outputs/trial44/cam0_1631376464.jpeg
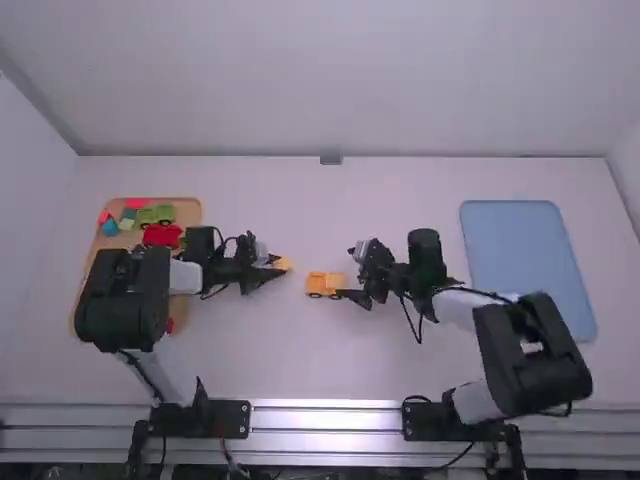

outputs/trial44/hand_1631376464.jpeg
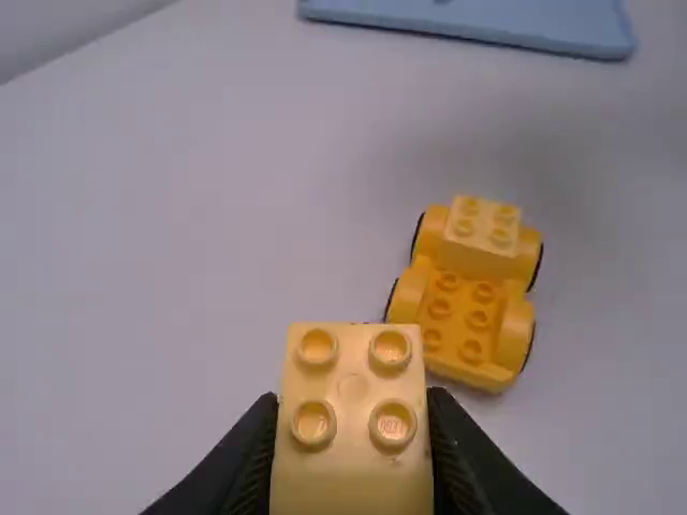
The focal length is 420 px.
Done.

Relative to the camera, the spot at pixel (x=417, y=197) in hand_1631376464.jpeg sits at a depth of 27cm.
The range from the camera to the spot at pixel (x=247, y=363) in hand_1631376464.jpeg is 18cm.
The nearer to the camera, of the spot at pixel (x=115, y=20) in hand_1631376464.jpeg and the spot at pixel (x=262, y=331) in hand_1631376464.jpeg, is the spot at pixel (x=262, y=331) in hand_1631376464.jpeg.
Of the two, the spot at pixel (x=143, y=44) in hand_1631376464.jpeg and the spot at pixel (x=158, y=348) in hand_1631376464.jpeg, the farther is the spot at pixel (x=143, y=44) in hand_1631376464.jpeg.
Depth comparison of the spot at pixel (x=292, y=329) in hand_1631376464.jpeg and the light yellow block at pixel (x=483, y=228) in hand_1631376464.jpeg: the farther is the light yellow block at pixel (x=483, y=228) in hand_1631376464.jpeg.
